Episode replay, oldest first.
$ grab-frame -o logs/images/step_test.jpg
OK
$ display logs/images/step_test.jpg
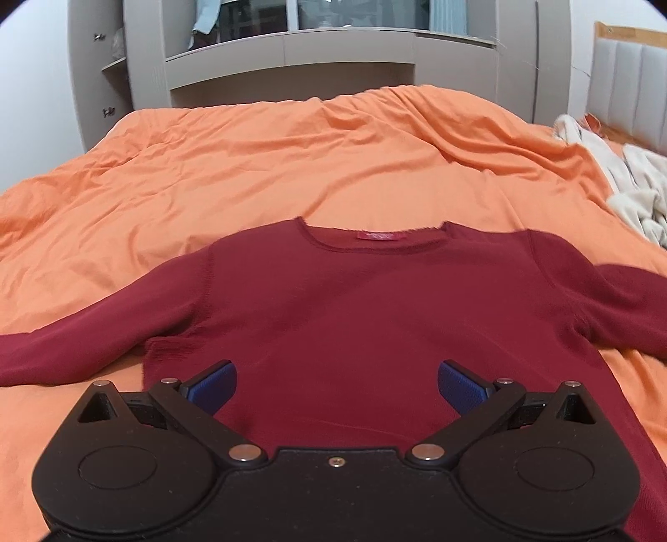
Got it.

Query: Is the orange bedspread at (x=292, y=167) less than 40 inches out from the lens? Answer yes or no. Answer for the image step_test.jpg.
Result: yes
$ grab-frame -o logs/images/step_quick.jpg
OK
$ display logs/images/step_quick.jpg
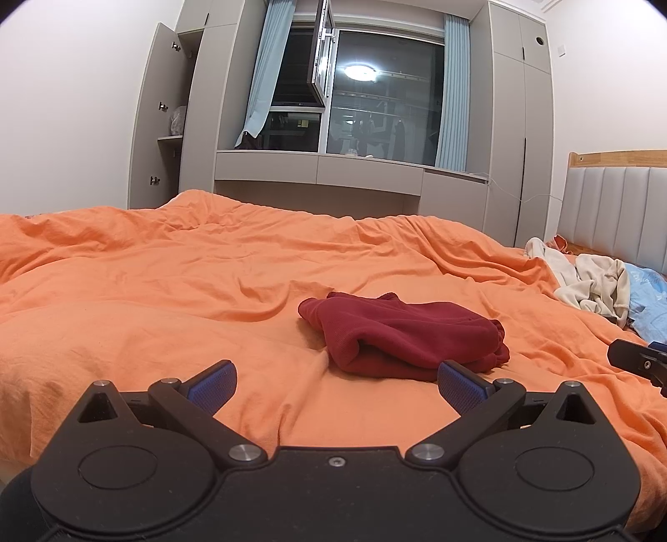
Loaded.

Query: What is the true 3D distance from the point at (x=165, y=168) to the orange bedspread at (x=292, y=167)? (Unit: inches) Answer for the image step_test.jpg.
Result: ~16.2 inches
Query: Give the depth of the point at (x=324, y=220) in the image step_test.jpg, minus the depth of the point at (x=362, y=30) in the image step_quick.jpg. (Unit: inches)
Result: -67.7 inches
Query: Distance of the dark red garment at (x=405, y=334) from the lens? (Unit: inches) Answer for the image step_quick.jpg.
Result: ~12.1 inches
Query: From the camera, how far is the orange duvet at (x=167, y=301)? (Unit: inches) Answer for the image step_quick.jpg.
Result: ~18.8 inches
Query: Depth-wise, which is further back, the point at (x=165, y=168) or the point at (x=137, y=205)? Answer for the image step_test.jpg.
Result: the point at (x=165, y=168)
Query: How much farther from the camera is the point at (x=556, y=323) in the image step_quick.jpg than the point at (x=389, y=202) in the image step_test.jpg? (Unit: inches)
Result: 3.3 inches
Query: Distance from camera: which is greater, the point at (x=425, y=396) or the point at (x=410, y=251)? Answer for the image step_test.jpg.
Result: the point at (x=410, y=251)
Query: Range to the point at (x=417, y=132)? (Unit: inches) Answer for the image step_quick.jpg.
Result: ~102.9 inches
